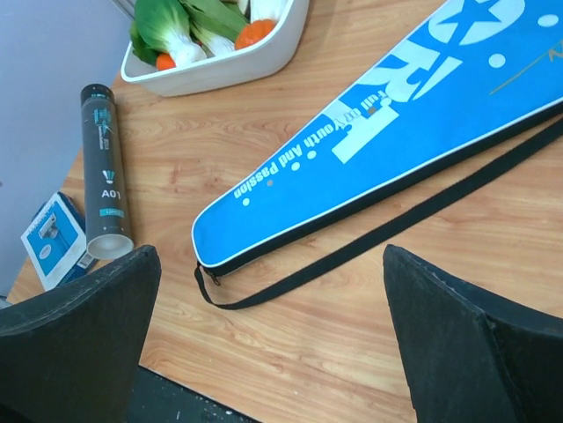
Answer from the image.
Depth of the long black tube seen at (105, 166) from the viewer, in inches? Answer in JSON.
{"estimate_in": 25.0}

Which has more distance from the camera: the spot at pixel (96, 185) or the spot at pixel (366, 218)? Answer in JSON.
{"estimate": "spot at pixel (96, 185)"}

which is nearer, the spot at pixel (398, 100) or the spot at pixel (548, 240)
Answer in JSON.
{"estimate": "spot at pixel (548, 240)"}

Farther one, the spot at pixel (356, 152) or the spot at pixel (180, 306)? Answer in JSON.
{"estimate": "spot at pixel (180, 306)"}

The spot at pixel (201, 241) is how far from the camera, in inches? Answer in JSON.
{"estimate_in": 19.4}

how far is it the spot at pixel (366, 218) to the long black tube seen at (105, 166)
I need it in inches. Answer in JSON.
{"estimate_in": 17.8}

